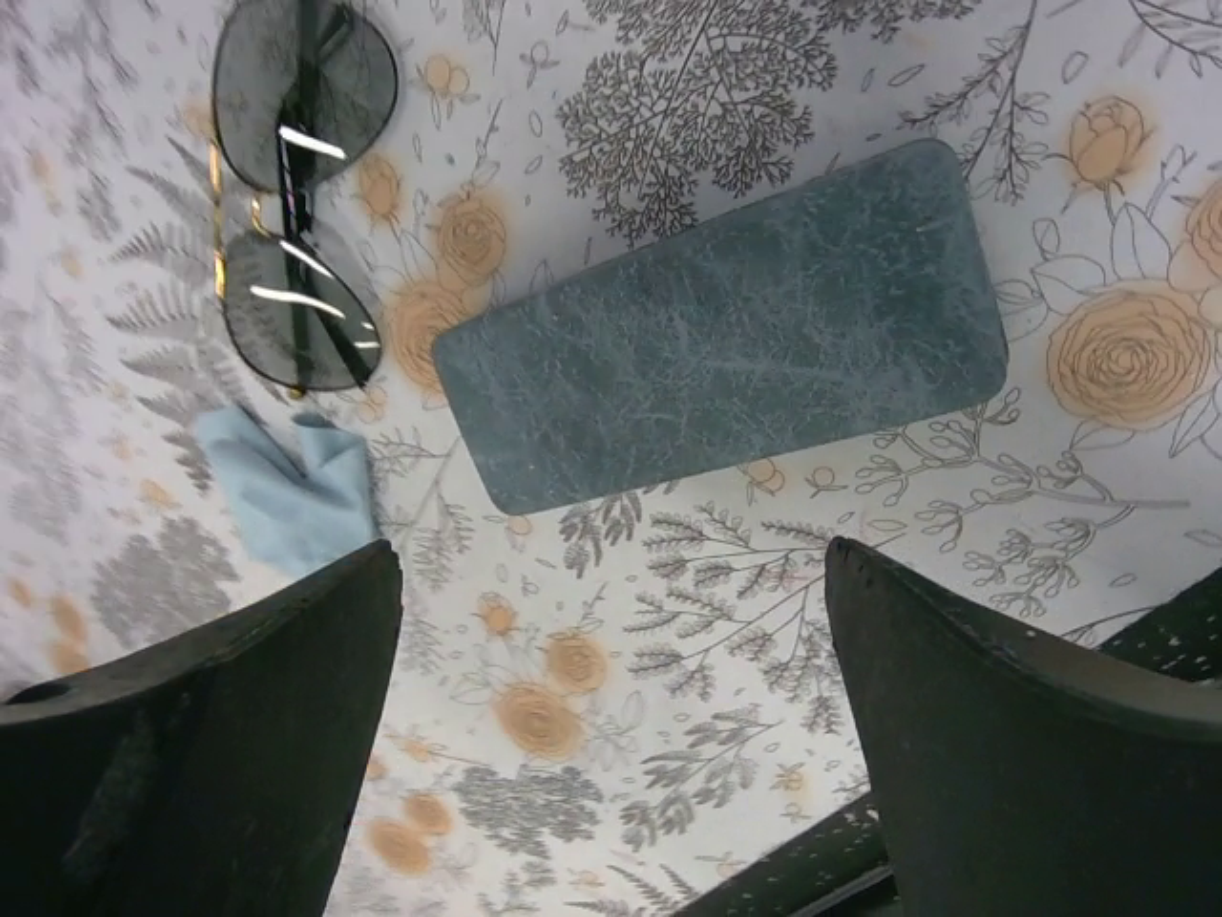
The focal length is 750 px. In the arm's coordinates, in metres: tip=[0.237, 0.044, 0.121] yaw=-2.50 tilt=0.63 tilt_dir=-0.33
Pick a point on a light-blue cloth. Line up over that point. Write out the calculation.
Light-blue cloth: pixel (302, 516)
Where the gripper would land: (715, 446)
Offset right in the picture: about -0.187 m
Offset up in the picture: about -0.061 m
Picture right, in the arm's axes = (cos(yaw), sin(yaw)) = (cos(-2.50), sin(-2.50)) = (-0.801, -0.598)
Picture up, in the arm's axes = (-sin(yaw), cos(yaw)) = (0.598, -0.801)
Move = offset right * picture right + offset up * picture up = -0.187 * (-0.801, -0.598) + (-0.061) * (0.598, -0.801) = (0.113, 0.161) m
Goal = tip + move = (0.237, 0.044) + (0.113, 0.161) = (0.350, 0.205) m
Distance to move = sqrt(0.113^2 + 0.161^2) = 0.197 m
Already lined up (within 0.02 m)? 0.197 >= 0.02, so no
